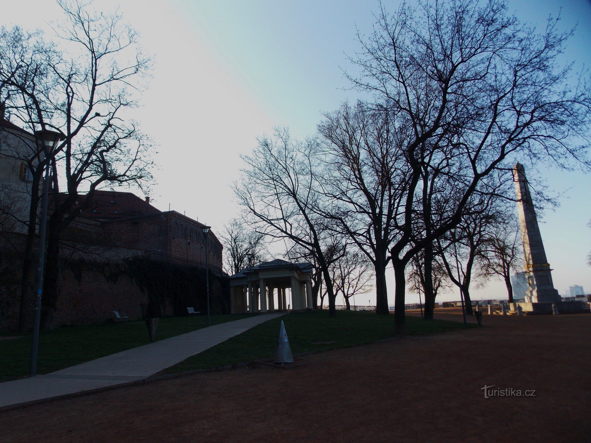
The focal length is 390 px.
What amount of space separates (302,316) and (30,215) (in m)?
16.9

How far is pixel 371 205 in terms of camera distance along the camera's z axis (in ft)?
75.9

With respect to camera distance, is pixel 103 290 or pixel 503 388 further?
pixel 103 290

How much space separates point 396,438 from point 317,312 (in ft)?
106

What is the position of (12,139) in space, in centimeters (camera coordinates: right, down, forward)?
(-2029, -586, 2820)

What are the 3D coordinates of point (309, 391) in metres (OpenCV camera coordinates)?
(0.23, 2.89, 6.70)

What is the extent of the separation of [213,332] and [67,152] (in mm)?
11264

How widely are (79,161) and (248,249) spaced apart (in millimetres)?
40424

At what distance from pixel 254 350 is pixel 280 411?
5.27 m

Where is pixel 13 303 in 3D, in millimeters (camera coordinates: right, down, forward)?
(-12856, 3726, 17938)

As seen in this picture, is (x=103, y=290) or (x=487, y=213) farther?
(x=103, y=290)

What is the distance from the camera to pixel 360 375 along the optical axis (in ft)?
25.7

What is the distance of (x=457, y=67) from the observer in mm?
13383

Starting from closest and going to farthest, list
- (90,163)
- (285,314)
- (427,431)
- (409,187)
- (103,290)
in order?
(427,431) < (409,187) < (90,163) < (103,290) < (285,314)

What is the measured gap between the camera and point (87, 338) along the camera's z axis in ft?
47.5

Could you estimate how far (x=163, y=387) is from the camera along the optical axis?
7270 mm

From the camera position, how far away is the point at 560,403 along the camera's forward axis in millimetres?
5652

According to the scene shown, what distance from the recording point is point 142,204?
53.3m

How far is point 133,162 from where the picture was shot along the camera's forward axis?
64.2 ft

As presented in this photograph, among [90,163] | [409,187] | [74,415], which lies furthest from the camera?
[90,163]

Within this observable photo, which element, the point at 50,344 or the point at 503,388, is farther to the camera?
the point at 50,344

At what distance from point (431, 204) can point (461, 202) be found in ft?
7.46

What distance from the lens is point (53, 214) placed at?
18953 millimetres
